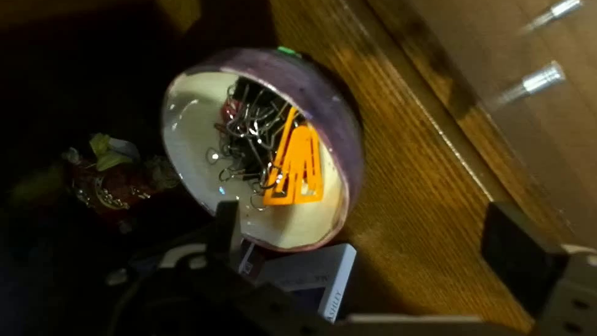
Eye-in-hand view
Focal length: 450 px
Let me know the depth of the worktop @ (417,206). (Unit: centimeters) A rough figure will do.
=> 24 cm.
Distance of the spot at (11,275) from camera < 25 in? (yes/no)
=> Yes.
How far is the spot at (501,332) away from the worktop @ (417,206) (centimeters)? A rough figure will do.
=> 15 cm.
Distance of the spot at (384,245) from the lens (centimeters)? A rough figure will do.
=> 27 cm.
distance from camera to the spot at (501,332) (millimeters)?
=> 95 mm.
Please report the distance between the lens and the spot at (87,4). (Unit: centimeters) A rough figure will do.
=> 19 cm.
